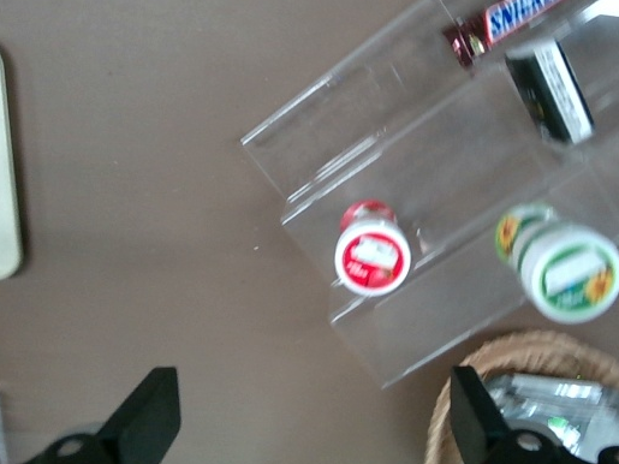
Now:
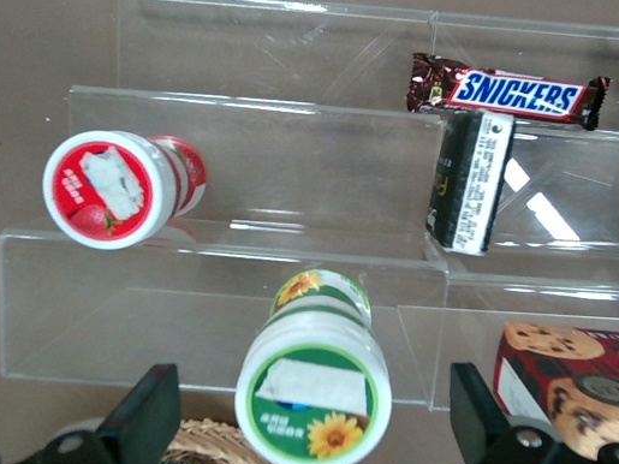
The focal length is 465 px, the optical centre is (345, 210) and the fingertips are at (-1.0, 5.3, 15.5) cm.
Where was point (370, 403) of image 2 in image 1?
[605, 257]
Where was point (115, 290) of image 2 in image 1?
[408, 304]
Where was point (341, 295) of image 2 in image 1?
[536, 217]
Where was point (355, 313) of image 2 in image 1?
[554, 222]
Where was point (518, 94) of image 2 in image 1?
out of view
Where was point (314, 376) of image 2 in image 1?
[568, 267]
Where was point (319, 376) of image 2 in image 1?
[570, 265]
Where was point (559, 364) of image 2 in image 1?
out of view
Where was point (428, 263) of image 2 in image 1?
[568, 162]
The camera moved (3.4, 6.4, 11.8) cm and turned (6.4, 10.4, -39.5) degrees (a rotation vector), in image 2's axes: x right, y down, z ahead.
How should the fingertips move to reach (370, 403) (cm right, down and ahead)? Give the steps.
Same point in image 1: (605, 257)
Lens distortion: small
With the camera's turn undone = (605, 257) rotated by (-6.4, -10.4, 39.5) degrees = (416, 425)
Disparity in x = 416 - 370 = 46 px
Pixels from centre = 416 - 345 = 71 px
Depth = (focal length × move right - pixels from centre × move ahead) / disparity = (465 × 3.4 - 71 × 11.8) / 46 = (1581 - 837.8) / 46 = 743.2 / 46 = 16.2 cm
Right of the camera = (x - centre x) × depth / focal length = (370 - 345) × 16.2 / 465 = 0.9 cm
Down from the camera = (y - centre y) × depth / focal length = (403 - 210) × 16.2 / 465 = 6.7 cm
From the fingertips = (right, down, depth) - fingertips = (0.9, 6.7, 16.2) - (-1.0, 5.3, 15.5) = (1.9, 1.4, 0.7) cm
Between the fingers? maybe
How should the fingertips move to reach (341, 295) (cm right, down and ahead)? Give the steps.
Same point in image 1: (536, 217)
Lens distortion: small
With the camera's turn undone = (536, 217) rotated by (-6.4, -10.4, 39.5) degrees = (389, 353)
Disparity in y = 353 - 295 = 58 px
Pixels from centre = 353 - 210 = 143 px
Depth = (focal length × move down - pixels from centre × move ahead) / disparity = (465 × 6.4 - 143 × 11.8) / 58 = (2976 - 1687.4) / 58 = 1288.6 / 58 = 22.2 cm
Right of the camera = (x - centre x) × depth / focal length = (341 - 345) × 22.2 / 465 = -0.2 cm
Down from the camera = (y - centre y) × depth / focal length = (295 - 210) × 22.2 / 465 = 4.1 cm
From the fingertips = (right, down, depth) - fingertips = (-0.2, 4.1, 22.2) - (-1.0, 5.3, 15.5) = (0.8, -1.2, 6.7) cm
Between the fingers? no
